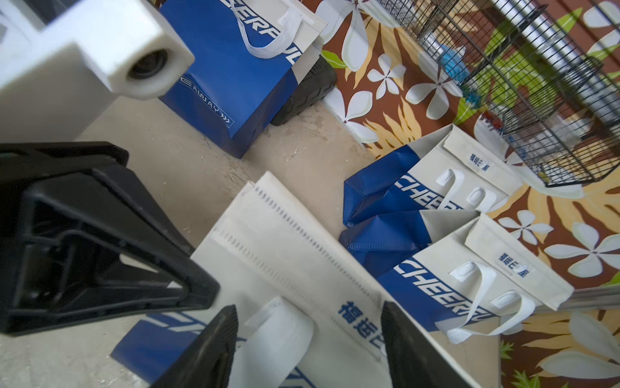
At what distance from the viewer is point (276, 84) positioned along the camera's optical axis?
1.147ft

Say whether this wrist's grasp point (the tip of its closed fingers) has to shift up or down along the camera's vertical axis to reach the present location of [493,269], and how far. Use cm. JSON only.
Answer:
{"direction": "down", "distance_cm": 3.2}

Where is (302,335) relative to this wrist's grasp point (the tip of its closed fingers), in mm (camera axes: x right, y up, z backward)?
(-4, -13, -9)

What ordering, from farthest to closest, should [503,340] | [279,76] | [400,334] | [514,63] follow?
1. [503,340]
2. [514,63]
3. [279,76]
4. [400,334]

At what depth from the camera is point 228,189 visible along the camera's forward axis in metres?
0.393

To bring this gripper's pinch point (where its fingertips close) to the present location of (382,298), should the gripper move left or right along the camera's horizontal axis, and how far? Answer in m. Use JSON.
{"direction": "right", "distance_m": 0.035}

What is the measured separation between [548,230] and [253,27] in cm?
77.0

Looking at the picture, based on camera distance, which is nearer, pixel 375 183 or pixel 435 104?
pixel 375 183

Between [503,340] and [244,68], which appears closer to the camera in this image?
[244,68]

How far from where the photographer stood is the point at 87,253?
0.325ft

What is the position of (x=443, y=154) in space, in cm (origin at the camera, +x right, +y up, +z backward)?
(20.5, 5.5, -33.0)

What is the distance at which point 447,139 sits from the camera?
0.311 metres

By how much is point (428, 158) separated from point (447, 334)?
24.1 centimetres

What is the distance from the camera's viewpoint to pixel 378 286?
0.346 feet

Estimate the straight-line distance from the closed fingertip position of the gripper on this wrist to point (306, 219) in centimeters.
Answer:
4.0

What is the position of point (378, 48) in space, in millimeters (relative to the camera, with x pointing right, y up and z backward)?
(177, 340, -550)

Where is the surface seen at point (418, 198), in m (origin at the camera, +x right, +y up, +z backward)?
(0.190, -0.009, -0.379)

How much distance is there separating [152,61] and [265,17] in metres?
0.352

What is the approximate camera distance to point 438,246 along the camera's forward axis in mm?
250

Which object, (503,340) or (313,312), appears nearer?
(313,312)

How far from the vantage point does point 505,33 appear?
0.411 m

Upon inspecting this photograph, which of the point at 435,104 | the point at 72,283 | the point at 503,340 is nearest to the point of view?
the point at 72,283

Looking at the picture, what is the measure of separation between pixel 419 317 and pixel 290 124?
0.452 m

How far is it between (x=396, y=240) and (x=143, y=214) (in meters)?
0.321

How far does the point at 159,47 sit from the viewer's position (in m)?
0.081

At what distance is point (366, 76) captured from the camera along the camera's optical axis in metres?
0.596
